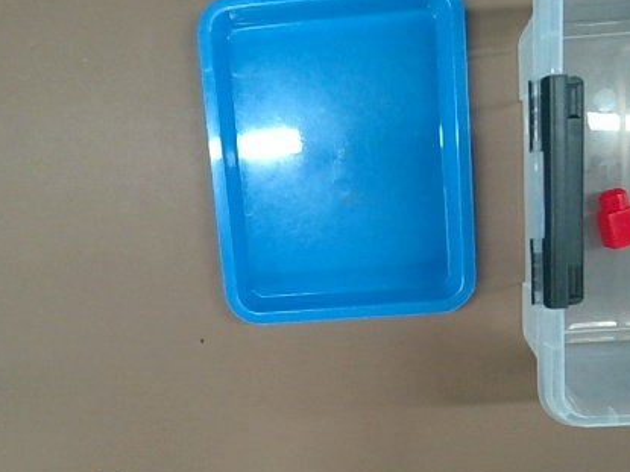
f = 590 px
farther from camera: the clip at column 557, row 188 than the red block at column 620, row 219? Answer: Nope
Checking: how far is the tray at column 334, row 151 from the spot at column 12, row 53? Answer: 14.1 inches
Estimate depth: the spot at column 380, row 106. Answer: 24.7 inches
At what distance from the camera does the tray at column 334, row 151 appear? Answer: 25.0 inches
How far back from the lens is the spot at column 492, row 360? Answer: 25.1 inches
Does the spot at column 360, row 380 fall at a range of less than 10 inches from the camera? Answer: Nope
